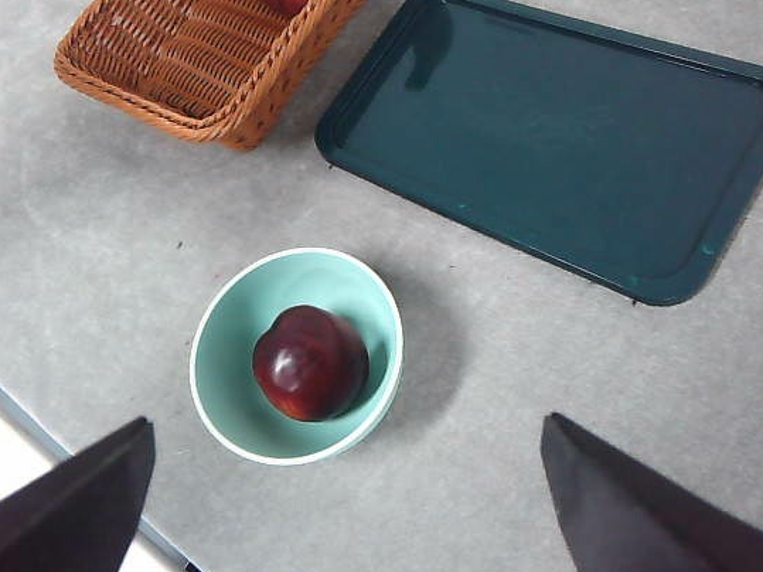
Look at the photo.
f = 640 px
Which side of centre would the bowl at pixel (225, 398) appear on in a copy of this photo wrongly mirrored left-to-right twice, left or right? left
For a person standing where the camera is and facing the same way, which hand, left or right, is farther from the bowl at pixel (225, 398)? right
